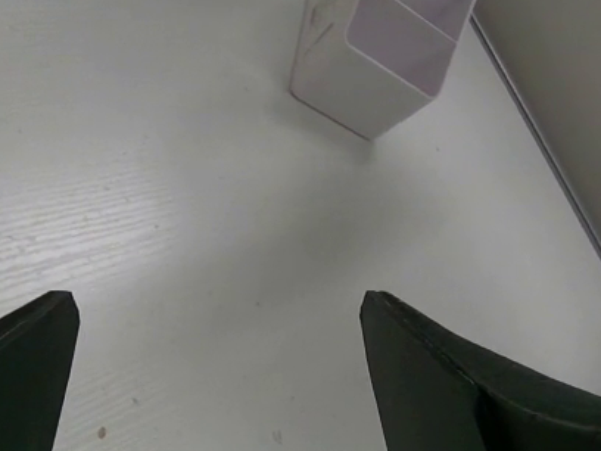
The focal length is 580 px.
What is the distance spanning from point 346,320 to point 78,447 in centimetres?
20.4

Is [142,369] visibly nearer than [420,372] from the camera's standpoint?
No

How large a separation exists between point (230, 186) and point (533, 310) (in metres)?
0.322

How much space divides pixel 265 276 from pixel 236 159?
0.288ft

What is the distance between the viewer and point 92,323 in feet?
1.009

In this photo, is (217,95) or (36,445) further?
(217,95)

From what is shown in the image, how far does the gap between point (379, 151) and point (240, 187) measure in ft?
0.516

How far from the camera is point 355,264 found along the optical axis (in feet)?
1.453

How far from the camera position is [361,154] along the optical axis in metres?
0.496

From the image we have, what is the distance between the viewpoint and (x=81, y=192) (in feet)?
1.094

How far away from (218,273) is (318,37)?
0.695 feet

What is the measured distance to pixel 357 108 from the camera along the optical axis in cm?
47.4

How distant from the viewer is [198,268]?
36.1 centimetres

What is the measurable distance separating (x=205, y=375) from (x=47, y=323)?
8.90 inches

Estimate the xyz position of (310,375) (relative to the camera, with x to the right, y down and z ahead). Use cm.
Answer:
(0.6, 9.9, 38.0)

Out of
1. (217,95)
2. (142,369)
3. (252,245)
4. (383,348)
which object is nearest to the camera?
(383,348)

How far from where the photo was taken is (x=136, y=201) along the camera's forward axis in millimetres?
353

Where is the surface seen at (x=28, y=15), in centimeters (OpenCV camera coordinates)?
(-17.6, -13.6, 35.9)

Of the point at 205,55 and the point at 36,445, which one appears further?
the point at 205,55

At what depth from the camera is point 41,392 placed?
11.7 cm

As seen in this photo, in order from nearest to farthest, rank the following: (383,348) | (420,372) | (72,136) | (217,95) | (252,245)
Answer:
(420,372)
(383,348)
(72,136)
(252,245)
(217,95)

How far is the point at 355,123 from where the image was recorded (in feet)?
1.610

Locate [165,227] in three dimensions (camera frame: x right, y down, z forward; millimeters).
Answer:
(-85, 1, 358)
